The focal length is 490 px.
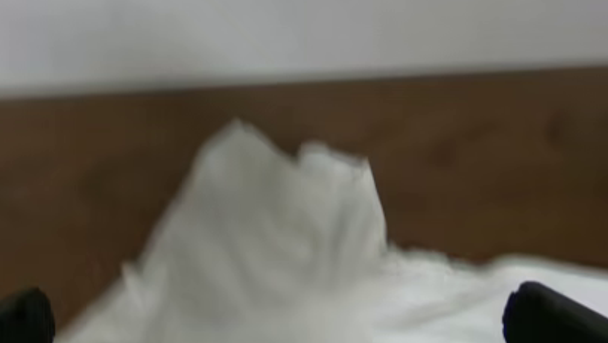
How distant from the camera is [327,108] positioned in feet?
1.536

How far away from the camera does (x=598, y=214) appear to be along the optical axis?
1.491ft

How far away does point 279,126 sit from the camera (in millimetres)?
446

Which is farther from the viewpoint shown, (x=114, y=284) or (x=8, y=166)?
(x=8, y=166)

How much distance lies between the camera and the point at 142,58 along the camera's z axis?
0.420 meters

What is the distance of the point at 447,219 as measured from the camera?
0.425m

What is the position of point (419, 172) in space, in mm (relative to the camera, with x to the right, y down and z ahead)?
(104, 0, 447)

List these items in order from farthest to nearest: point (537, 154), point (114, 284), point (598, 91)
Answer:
1. point (598, 91)
2. point (537, 154)
3. point (114, 284)

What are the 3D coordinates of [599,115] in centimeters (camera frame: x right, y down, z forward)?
(31.4, -6.0, 52.4)

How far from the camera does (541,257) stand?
42.1 centimetres

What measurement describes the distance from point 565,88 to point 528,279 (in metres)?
0.249

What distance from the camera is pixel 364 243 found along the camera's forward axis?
0.384 meters

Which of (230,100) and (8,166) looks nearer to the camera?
(8,166)

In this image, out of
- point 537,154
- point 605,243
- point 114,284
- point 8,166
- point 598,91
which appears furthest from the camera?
point 598,91

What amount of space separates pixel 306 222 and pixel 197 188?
91mm

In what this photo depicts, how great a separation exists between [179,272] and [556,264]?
309 mm

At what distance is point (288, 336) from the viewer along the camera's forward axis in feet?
1.140

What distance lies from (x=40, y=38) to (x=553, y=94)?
0.508 meters

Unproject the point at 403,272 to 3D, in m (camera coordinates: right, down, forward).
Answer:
(0.074, 0.075, 0.375)

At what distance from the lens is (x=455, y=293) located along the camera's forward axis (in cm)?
38.2

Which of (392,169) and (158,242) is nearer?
(158,242)

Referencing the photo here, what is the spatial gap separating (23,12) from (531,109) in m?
0.483

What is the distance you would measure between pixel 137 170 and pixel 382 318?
0.741 ft
